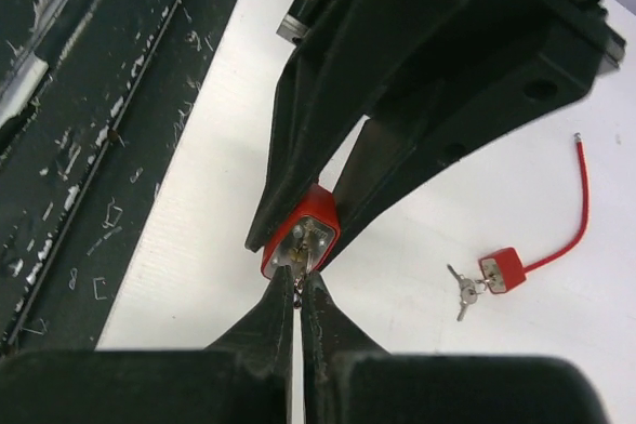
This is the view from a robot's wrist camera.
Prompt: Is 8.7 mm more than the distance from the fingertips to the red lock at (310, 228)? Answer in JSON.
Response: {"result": false}

